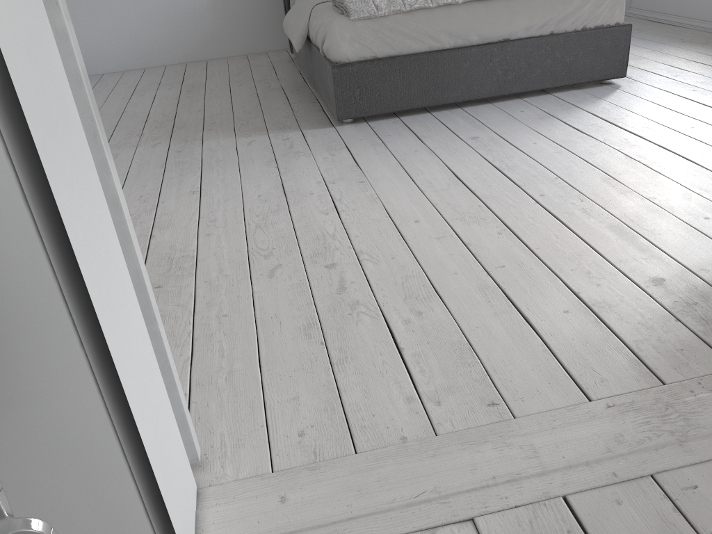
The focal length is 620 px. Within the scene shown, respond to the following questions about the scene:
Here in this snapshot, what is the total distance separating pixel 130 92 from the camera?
14.7 feet

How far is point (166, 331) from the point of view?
67.6 inches

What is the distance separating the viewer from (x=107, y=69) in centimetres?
522

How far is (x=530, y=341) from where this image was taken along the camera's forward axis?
5.00 feet

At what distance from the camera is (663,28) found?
469 centimetres

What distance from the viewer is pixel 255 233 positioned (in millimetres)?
2206

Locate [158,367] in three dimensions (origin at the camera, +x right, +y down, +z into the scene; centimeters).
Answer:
(-34, 18, 107)

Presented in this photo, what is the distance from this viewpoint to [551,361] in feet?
4.76

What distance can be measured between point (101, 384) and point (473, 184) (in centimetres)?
184

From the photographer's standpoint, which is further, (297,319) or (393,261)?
(393,261)

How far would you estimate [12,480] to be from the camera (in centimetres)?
86

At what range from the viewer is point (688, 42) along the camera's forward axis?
418cm

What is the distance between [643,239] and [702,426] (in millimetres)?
818

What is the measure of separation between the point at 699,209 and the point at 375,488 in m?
1.54

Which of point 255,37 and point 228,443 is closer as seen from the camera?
point 228,443

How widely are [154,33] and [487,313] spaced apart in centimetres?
456

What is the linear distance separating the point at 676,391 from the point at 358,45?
232 centimetres

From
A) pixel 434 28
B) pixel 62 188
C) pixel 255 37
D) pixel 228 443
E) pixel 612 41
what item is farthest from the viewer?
pixel 255 37

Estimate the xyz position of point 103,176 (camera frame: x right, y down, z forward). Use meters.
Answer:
(-0.39, -0.14, 0.94)

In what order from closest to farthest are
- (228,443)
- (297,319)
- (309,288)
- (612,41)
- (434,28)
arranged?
1. (228,443)
2. (297,319)
3. (309,288)
4. (434,28)
5. (612,41)

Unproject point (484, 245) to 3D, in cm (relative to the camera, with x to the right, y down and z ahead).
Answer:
(41, -6, 198)

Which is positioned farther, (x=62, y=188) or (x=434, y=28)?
(x=434, y=28)

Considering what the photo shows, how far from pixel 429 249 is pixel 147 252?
3.26 feet
